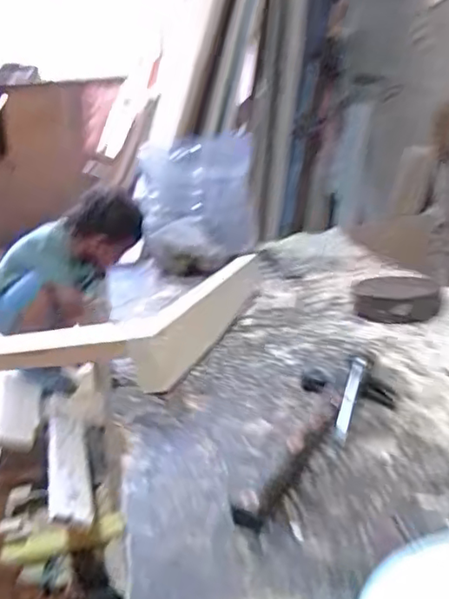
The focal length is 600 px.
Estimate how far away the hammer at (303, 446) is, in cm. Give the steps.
Edges: (232, 520), (385, 382)
Real span across the line of sight ≈ 18.8 cm
Apparent span = √((385 - 232)² + (520 - 382)²) = 206 px
Depth = focal length · real span / apparent span = 600 · 18.8 / 206 = 54.8 cm
